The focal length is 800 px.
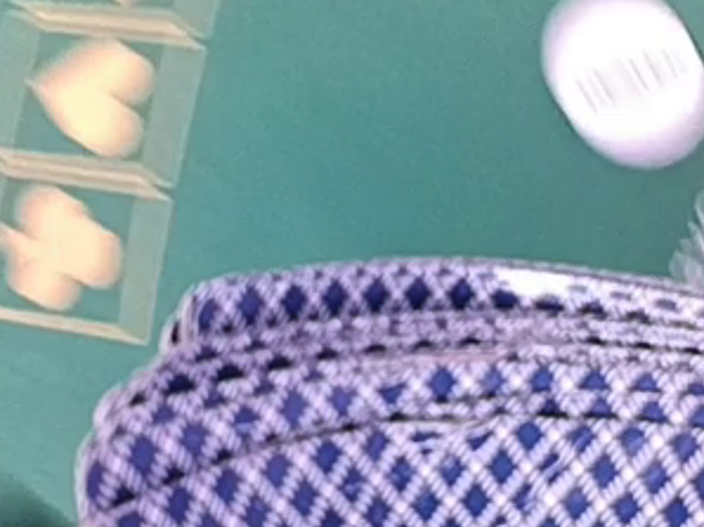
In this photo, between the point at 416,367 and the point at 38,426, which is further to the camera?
the point at 38,426

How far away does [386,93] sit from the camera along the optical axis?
0.23 m

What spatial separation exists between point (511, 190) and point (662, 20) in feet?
0.24

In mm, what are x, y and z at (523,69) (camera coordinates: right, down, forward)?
(48, -57, 225)

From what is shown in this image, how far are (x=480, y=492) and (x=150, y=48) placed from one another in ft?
0.65

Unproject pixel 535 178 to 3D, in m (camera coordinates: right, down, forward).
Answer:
(0.052, -0.025, 0.223)

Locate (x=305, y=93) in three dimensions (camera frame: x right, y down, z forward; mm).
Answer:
(-14, -48, 225)

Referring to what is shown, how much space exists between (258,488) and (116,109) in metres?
0.19

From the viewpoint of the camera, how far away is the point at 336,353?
67 millimetres

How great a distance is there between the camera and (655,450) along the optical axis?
6.2 centimetres

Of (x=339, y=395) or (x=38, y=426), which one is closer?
(x=339, y=395)

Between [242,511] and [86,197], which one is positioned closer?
[242,511]

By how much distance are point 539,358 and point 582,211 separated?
16.7 centimetres

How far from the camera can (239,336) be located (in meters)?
0.07

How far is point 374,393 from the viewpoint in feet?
0.20

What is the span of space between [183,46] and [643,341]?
189 millimetres

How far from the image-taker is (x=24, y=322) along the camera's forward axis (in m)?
0.22

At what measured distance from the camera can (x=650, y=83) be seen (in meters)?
0.22

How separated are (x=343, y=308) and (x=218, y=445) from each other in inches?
0.73

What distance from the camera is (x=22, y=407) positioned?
222 millimetres

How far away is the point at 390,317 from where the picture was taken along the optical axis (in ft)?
0.23
